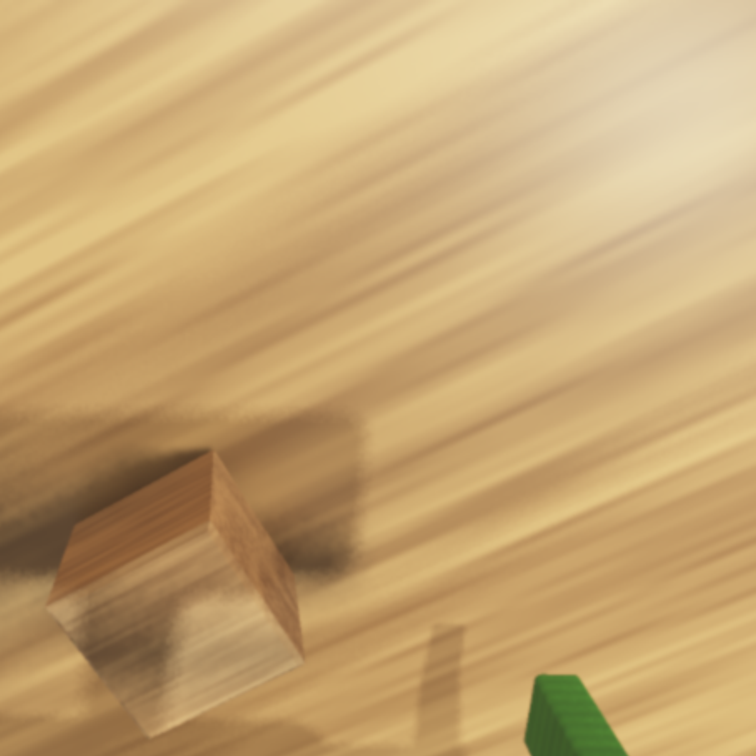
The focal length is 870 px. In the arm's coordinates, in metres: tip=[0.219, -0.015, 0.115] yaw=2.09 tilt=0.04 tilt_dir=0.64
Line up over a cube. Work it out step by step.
Cube: pixel (179, 598)
Where the gripper would land: (158, 631)
Gap right in the image ≈ 0.003 m
Gap up in the image ≈ 0.006 m
Image right, in the arm's axes = (cos(yaw), sin(yaw)) = (cos(2.09), sin(2.09)) = (-0.496, 0.868)
Image up, in the arm's axes = (-sin(yaw), cos(yaw)) = (-0.868, -0.496)
Move = gap right × image right + gap up × image up = 0.003 × (-0.496, 0.868) + 0.006 × (-0.868, -0.496) = (-0.007, 0.000) m
Goal = tip + move = (0.219, -0.015) + (-0.007, 0.000) = (0.212, -0.015) m
Length of the move = √((-0.007)² + 0.000²) = 0.007 m
Lined up before moving (within 0.02 m)? 0.007 < 0.02, so yes
